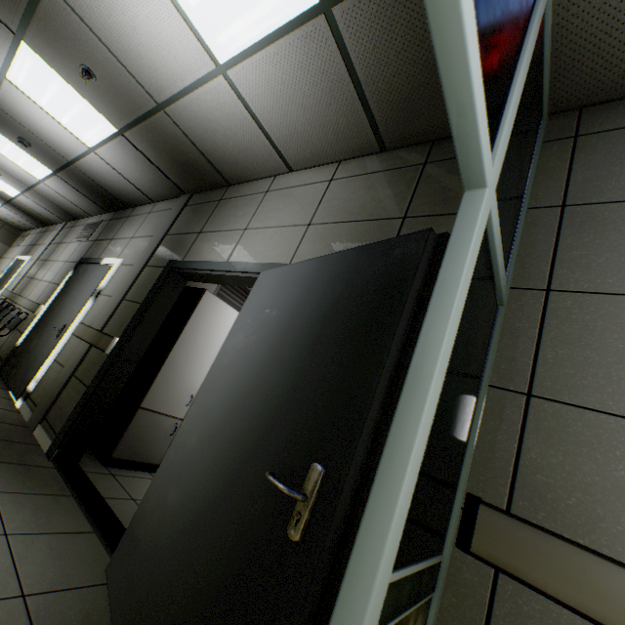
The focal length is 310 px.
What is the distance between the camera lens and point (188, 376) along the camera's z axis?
3750mm

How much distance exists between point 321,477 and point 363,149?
244 cm

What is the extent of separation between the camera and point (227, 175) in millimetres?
3576

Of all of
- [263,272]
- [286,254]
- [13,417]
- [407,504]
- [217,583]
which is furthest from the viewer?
[13,417]

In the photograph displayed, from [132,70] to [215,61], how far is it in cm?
96

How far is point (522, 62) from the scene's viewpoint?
1098 mm

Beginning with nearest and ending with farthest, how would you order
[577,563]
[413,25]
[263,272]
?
[577,563] → [413,25] → [263,272]

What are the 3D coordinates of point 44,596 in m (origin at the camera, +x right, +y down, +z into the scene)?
(-1.26, 1.34, 1.47)

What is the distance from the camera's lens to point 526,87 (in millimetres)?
1348

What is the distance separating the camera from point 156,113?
3.14 meters

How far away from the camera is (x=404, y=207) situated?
2086 millimetres

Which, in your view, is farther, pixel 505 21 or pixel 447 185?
pixel 447 185

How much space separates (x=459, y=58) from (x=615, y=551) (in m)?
1.42

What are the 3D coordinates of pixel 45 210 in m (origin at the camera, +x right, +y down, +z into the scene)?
(-6.75, -2.58, 7.89)

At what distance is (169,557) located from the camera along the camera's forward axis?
1388 millimetres

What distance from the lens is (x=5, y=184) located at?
7.23 meters

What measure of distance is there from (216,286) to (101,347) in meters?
1.73

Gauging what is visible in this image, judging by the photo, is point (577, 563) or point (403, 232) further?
point (403, 232)

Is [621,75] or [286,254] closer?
[621,75]

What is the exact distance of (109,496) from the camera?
2.64 meters

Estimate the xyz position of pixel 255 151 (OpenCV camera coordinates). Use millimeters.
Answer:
(-558, -1570, 3055)

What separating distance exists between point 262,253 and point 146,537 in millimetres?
2039

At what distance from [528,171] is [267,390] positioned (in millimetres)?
1799
